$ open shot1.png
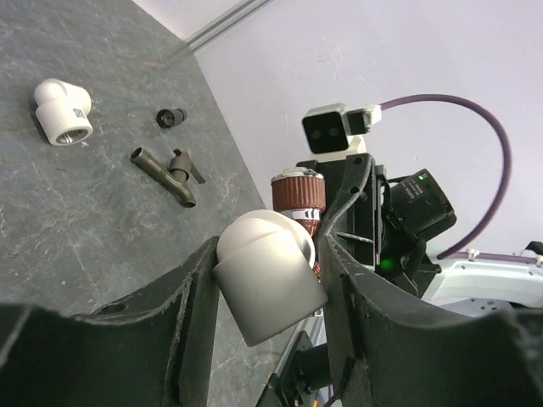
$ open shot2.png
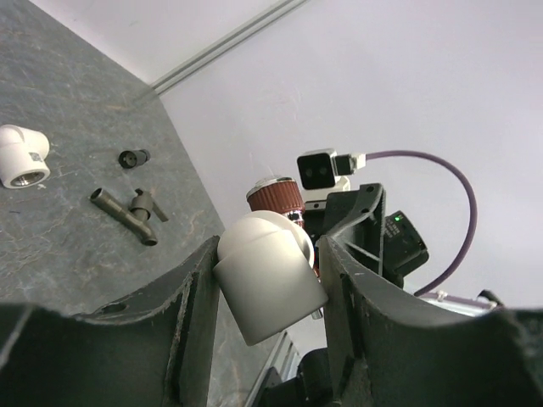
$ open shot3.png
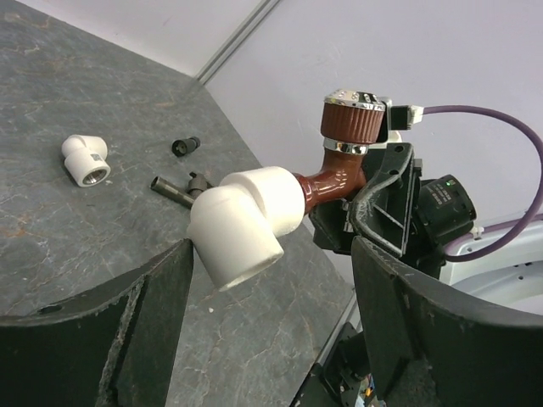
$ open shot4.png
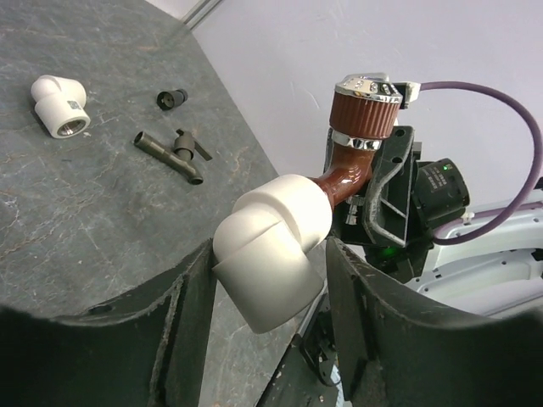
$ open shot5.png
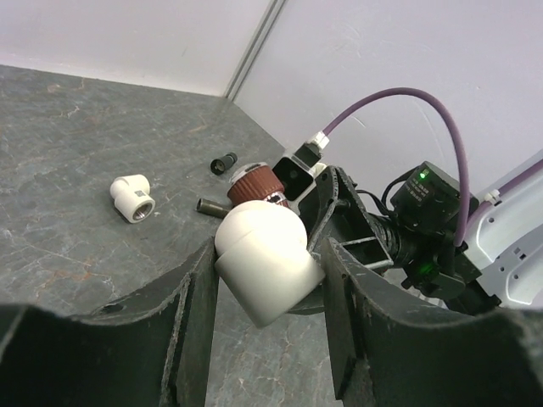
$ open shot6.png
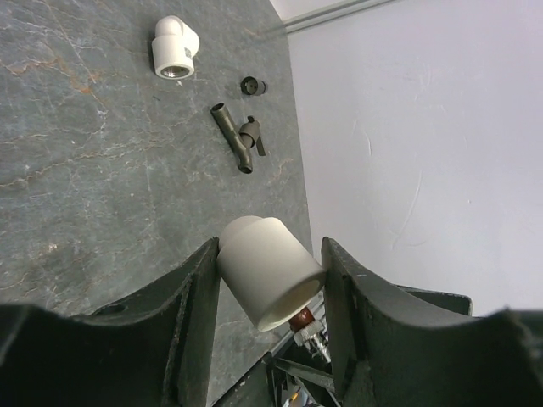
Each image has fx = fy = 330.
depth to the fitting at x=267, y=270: 122 mm
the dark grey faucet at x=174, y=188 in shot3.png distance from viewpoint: 476 mm
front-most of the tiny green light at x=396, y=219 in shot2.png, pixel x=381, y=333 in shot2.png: pixel x=381, y=333 in shot2.png
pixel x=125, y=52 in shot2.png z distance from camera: 750 mm
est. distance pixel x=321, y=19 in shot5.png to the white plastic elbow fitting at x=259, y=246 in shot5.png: 848 mm
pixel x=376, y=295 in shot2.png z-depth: 84 mm
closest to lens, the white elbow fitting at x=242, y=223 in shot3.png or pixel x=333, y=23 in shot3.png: the white elbow fitting at x=242, y=223 in shot3.png
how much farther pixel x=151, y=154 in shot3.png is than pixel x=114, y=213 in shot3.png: 133 mm
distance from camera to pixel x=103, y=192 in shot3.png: 391 mm
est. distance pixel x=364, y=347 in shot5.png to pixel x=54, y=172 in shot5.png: 436 mm
